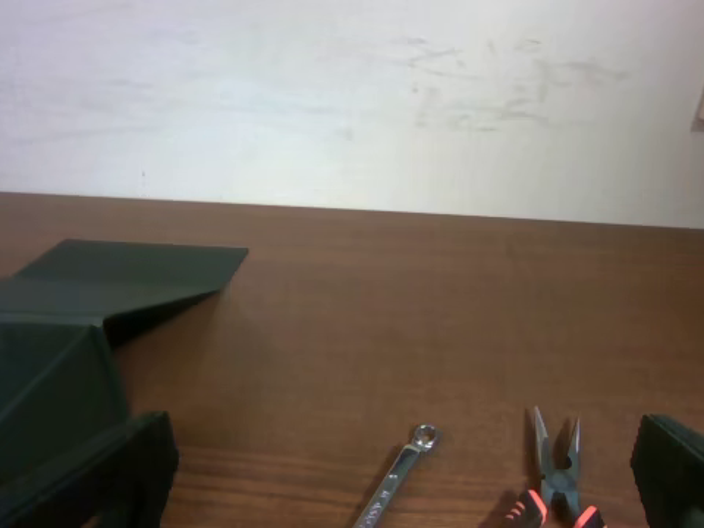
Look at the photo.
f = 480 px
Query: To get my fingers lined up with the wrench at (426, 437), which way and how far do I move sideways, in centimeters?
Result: Right by 1.4 centimeters
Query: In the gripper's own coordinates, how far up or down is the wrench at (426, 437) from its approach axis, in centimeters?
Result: Down by 16.1 centimeters
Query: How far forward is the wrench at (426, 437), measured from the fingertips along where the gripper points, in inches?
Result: 6.4 inches
